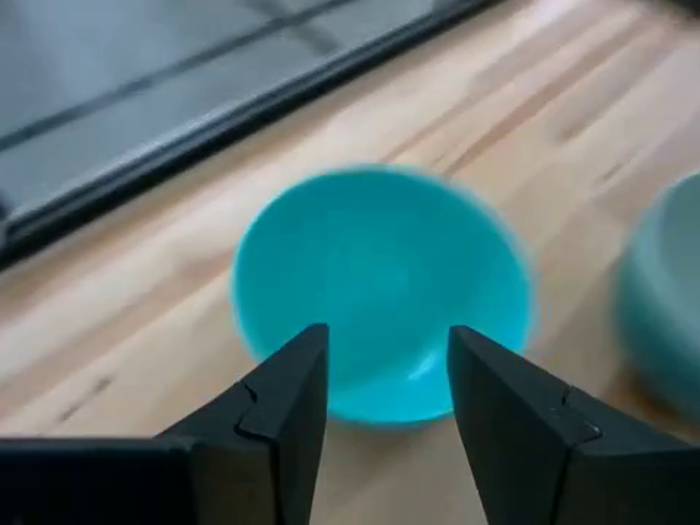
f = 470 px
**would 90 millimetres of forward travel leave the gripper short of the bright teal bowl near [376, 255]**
yes

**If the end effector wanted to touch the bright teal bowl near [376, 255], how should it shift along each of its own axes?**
4 millimetres right, then 41 millimetres down, then 188 millimetres forward

